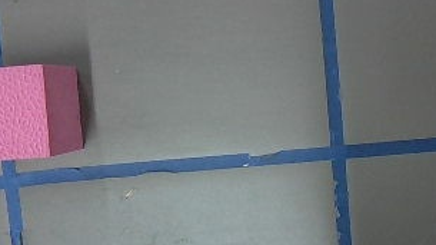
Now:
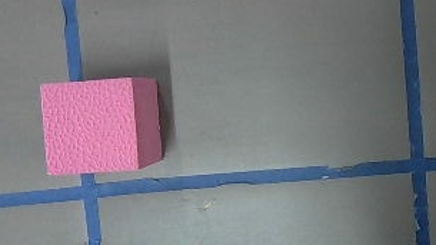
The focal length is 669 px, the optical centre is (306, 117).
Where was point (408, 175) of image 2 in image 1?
[328, 162]
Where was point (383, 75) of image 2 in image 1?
[302, 63]
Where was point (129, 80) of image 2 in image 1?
[40, 67]
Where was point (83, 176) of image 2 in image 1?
[4, 165]
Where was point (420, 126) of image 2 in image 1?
[340, 114]
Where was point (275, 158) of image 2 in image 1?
[195, 146]
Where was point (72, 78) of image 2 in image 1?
out of view
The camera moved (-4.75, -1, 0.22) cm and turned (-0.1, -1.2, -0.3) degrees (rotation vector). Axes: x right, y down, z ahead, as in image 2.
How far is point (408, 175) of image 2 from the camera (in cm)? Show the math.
Same point in image 1: (328, 162)
Lens distortion: small
Without the rotation = (328, 162) rotated by (0.1, 1.2, 0.3) degrees = (342, 161)
Shift in x = 342 − 408 = -66 px
Pixels from centre = 342 − 306 = 36 px
Depth = (focal length × move right − pixels from centre × move ahead) ÷ shift = (669 × (-4.75) − 36 × 0.22) ÷ (-66) = (-3177.75 − 7.92) ÷ (-66) = -3185.67 ÷ (-66) = 48.3 cm
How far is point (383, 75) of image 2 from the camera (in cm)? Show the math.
Same point in image 1: (302, 63)
Lens distortion: small
Without the rotation = (302, 63) rotated by (0.1, 1.2, 0.3) degrees = (316, 62)
Shift in x = 316 − 383 = -67 px
Pixels from centre = 316 − 306 = 10 px
Depth = (focal length × move right − pixels from centre × move ahead) ÷ shift = (669 × (-4.75) − 10 × 0.22) ÷ (-67) = (-3177.75 − 2.2) ÷ (-67) = -3179.95 ÷ (-67) = 47.5 cm
